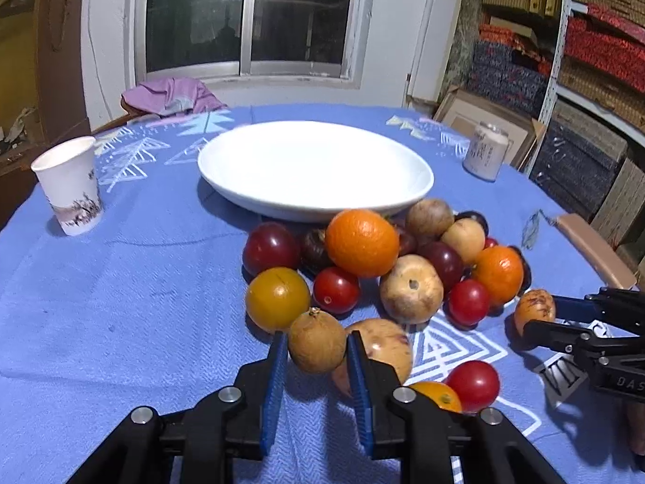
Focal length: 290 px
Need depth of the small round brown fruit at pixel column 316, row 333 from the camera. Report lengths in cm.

10.9 centimeters

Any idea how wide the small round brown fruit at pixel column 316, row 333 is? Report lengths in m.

0.023 meters

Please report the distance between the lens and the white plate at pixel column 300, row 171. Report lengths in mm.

324 millimeters

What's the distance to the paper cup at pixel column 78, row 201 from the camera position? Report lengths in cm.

20.2 centimeters

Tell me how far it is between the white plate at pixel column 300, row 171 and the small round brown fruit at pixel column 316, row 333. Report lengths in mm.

256 millimeters

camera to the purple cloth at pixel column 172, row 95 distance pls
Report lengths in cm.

85.1 centimeters

